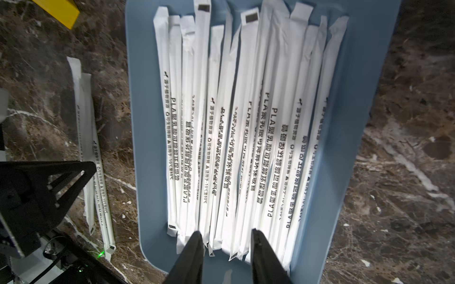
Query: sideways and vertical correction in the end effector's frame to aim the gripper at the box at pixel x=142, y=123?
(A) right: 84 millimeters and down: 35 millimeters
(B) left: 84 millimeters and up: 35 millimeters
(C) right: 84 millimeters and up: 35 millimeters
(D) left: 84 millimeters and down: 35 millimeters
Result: B
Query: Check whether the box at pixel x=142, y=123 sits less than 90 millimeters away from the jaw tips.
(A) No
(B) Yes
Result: A
